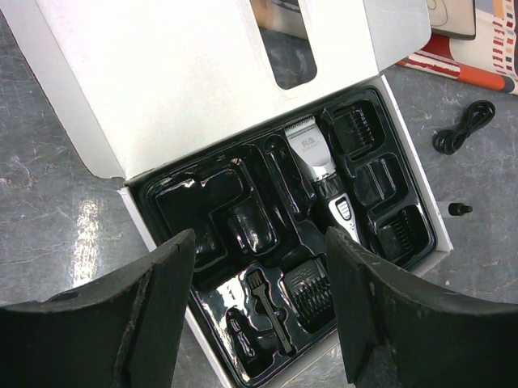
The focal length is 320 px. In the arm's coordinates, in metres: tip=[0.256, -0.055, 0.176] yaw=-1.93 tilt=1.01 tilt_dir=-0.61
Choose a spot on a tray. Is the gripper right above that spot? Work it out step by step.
Tray: at (185, 202)
Going straight down, the gripper lands at: (200, 228)
Gap right in the image ≈ -0.014 m
Gap up in the image ≈ 0.024 m
Image right, in the arm's axes = (cos(yaw), sin(yaw)) = (cos(-1.93), sin(-1.93)) = (-0.352, -0.936)
Image up, in the arm's axes = (-sin(yaw), cos(yaw)) = (0.936, -0.352)
Move = gap right × image right + gap up × image up = -0.014 × (-0.352, -0.936) + 0.024 × (0.936, -0.352) = (0.027, 0.005) m
Target = tip + move = (0.256, -0.055) + (0.027, 0.005) = (0.283, -0.050) m
Distance to move = √(0.027² + 0.005²) = 0.027 m
Lined up (within 0.02 m)? 0.027 ≥ 0.02, so no
